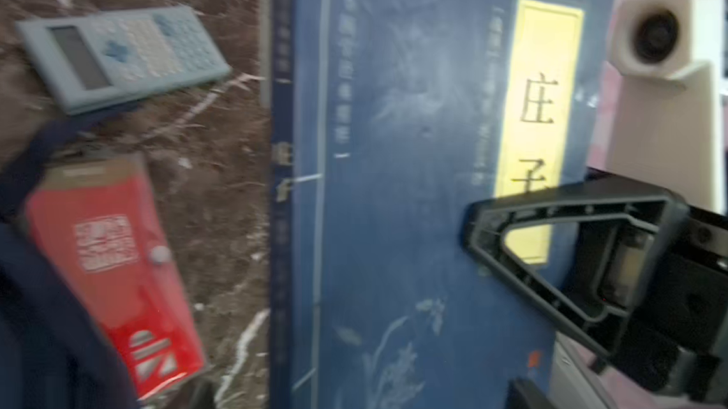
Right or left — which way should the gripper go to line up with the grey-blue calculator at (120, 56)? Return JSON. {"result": "left"}
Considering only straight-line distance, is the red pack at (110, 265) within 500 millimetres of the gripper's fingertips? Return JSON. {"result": true}
